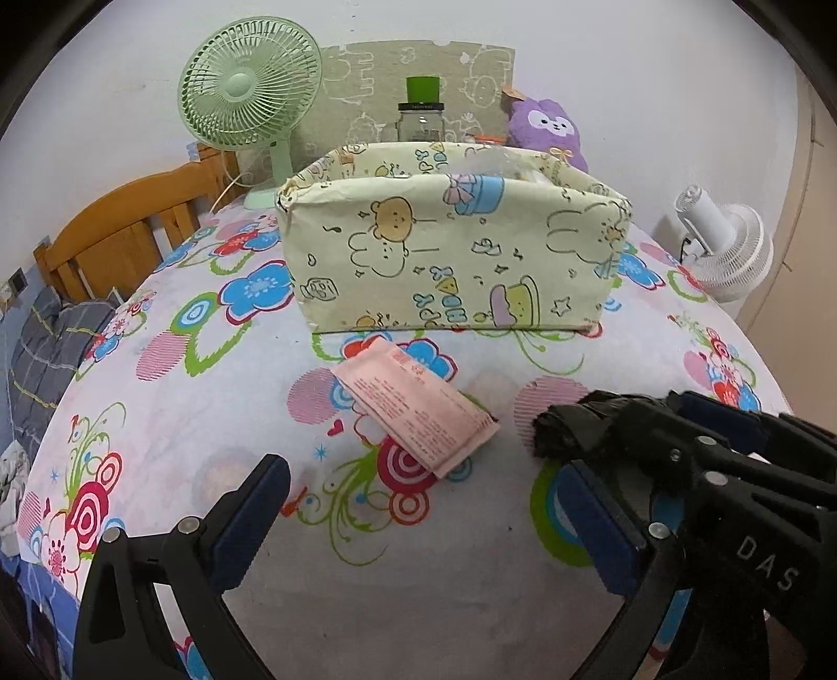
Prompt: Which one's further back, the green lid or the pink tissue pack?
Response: The green lid is more distant.

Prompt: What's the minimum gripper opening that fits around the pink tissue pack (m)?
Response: Somewhere near 0.039 m.

